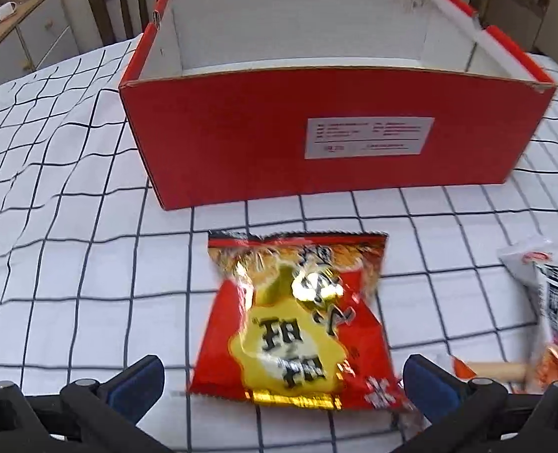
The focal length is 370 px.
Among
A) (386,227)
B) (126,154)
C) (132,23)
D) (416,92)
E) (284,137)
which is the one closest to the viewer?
(416,92)

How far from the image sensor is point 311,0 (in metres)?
0.329

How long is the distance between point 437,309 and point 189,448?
0.166 metres

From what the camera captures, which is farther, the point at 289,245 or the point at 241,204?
the point at 241,204

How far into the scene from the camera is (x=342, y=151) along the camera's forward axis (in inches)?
9.07

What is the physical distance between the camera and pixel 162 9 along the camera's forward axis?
10.28 inches

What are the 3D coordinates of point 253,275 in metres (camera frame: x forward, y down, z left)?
(0.176, 0.023, 0.012)

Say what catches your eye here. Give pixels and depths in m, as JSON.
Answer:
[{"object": "red open box", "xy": [328, 136], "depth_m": 0.219}, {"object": "sideboard", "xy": [14, 32], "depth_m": 0.580}]

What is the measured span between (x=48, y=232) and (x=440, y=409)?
277 mm

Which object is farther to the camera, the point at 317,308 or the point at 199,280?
the point at 199,280

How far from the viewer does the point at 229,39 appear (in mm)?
355

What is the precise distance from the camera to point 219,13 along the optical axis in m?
0.329

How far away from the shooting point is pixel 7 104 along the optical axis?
0.374 m

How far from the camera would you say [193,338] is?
203 millimetres

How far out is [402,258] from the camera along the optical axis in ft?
0.767

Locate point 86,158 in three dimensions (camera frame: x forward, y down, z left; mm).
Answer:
(298, -65, 170)

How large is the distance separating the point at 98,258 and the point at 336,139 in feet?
0.574

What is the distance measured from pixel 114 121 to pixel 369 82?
252 millimetres
